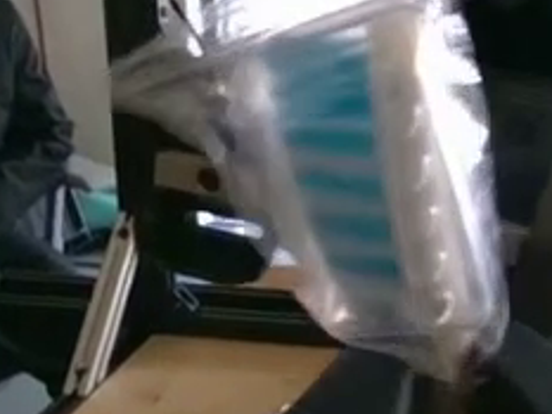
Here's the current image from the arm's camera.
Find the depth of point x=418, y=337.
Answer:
8.5 cm
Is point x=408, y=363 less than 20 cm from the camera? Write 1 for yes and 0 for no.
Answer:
1
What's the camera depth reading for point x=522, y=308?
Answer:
13.0 cm
